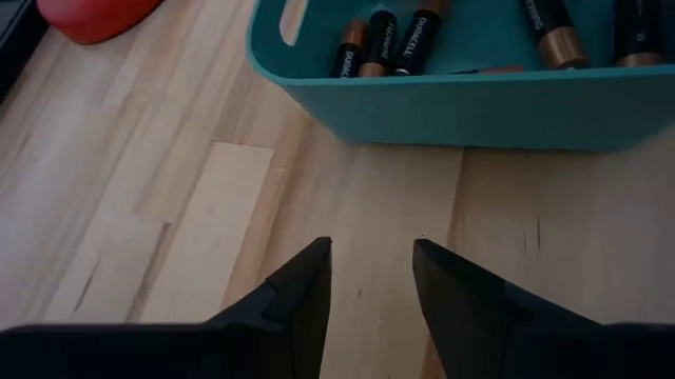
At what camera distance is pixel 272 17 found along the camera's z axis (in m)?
0.139

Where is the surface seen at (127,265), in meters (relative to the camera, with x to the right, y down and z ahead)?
(-0.118, 0.040, 0.188)

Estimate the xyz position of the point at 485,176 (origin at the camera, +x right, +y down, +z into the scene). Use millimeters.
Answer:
(61, -7, 142)

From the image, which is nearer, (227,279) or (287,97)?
(227,279)

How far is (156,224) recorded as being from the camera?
192 millimetres

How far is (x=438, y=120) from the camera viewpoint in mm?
119

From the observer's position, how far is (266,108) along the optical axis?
0.639ft

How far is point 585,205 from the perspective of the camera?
126 mm

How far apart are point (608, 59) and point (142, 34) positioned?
0.988 feet

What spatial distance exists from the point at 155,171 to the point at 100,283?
0.230 ft

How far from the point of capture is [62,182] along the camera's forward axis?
0.762ft

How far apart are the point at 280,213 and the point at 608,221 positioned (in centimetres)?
13.4

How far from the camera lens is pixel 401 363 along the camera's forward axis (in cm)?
12.8

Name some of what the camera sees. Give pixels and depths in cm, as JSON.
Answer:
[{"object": "teal bin", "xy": [443, 100], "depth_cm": 10.5}]

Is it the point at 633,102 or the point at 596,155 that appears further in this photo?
the point at 596,155

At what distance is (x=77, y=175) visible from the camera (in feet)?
0.753

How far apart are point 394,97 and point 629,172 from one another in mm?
95

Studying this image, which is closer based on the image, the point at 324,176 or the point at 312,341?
the point at 312,341
